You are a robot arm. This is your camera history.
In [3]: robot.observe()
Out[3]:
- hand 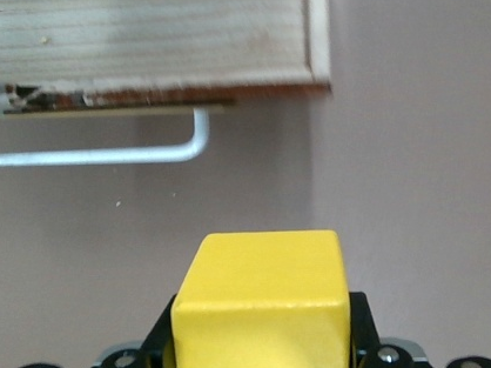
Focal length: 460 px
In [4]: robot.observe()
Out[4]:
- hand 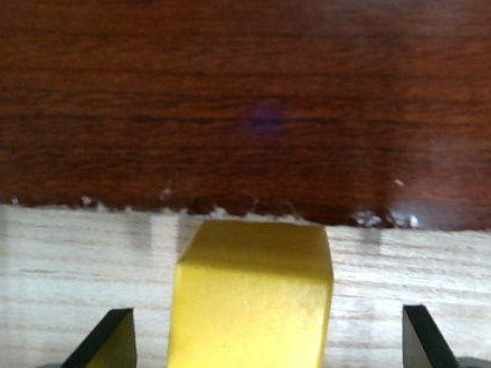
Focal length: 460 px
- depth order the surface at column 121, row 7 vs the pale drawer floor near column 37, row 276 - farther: the pale drawer floor near column 37, row 276
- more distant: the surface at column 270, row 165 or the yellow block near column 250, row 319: the yellow block near column 250, row 319
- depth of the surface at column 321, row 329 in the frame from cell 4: 5.6 inches
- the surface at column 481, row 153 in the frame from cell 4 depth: 3.5 inches
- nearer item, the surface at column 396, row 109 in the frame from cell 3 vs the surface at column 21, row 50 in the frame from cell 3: the surface at column 21, row 50 in the frame from cell 3
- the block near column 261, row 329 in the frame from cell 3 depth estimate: 5.0 inches
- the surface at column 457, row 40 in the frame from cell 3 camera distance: 16.0 inches
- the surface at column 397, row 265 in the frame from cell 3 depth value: 16.7 inches
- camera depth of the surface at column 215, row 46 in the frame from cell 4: 3.6 inches
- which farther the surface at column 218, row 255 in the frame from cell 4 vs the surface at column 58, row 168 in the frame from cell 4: the surface at column 218, row 255 in the frame from cell 4
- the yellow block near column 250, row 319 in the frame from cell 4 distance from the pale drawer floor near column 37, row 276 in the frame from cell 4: 4.3 inches
